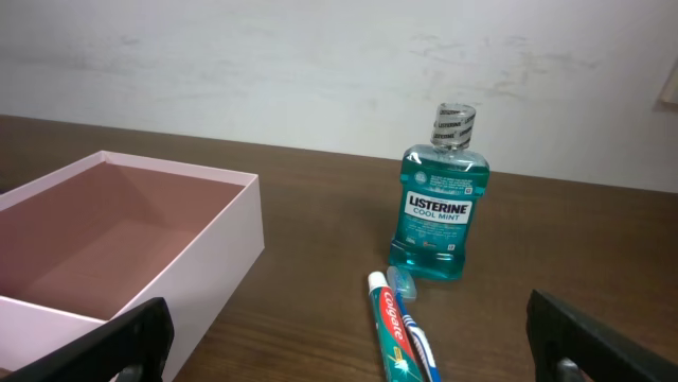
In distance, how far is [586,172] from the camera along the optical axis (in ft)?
1.867

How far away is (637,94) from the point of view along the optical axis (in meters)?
0.503

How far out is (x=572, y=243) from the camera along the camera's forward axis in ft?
1.389

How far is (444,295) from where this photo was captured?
0.339 m

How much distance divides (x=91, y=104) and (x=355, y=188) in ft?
1.952

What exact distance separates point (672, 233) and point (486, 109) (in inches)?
11.56

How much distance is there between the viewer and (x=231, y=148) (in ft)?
2.124

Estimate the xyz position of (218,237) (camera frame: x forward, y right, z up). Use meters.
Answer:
(0.279, -0.095, -0.039)

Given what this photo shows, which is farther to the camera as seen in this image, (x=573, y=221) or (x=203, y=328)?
(x=573, y=221)

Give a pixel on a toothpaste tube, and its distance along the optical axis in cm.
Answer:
(395, 334), 27.2 cm

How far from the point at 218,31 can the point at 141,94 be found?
22.1 cm

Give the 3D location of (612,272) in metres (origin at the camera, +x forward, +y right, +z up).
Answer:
(0.380, 0.309, -0.092)

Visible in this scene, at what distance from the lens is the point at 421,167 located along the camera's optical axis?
304 mm

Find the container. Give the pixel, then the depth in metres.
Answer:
(238, 229), 0.317 metres

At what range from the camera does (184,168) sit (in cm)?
36.2

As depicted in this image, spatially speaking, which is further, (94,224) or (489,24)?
(489,24)

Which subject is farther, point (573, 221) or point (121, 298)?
point (573, 221)

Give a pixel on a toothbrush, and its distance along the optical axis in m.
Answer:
[416,329], 0.283 m

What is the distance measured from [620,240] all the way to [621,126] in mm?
202

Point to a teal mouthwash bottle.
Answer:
[436, 202]

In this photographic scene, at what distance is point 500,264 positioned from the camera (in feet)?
1.257
